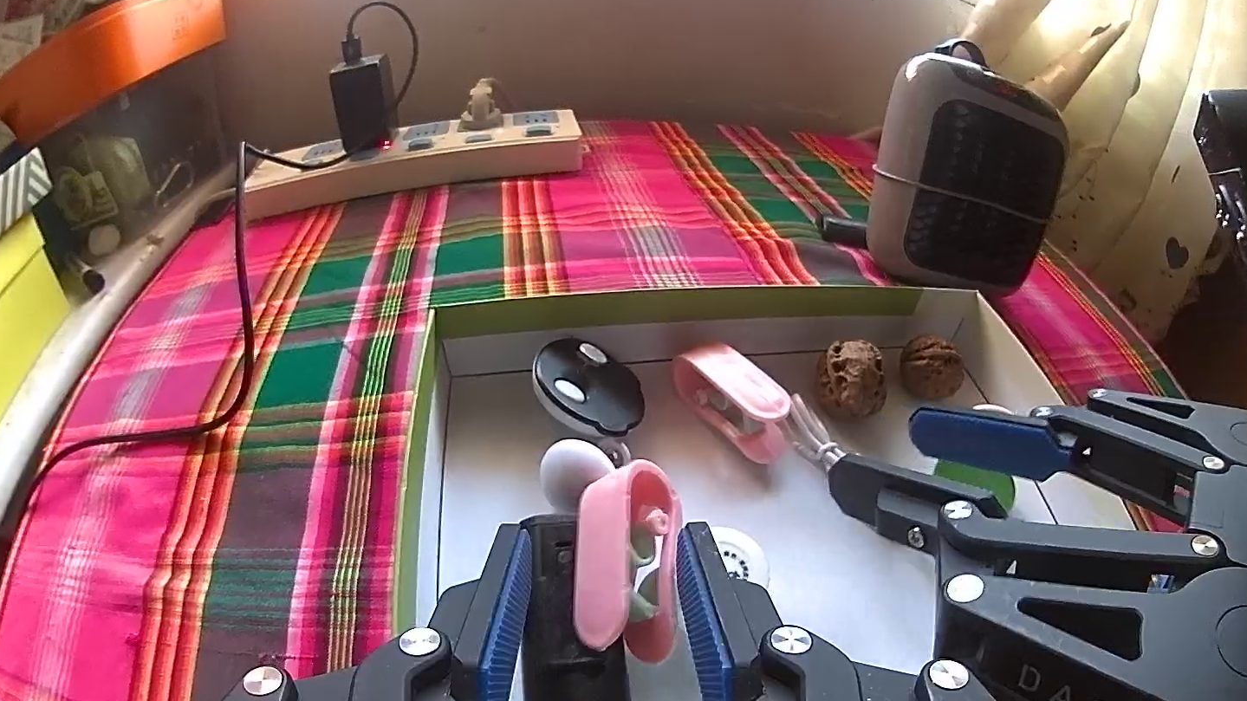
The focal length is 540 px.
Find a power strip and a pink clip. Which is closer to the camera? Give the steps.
Power strip: at (531, 144), depth ≈ 32.0 cm
Pink clip: at (733, 398), depth ≈ 16.5 cm
Depths: 16.5 < 32.0
Closer to the camera: pink clip
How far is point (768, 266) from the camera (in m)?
0.263
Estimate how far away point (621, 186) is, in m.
0.325
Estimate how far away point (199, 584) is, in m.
0.136
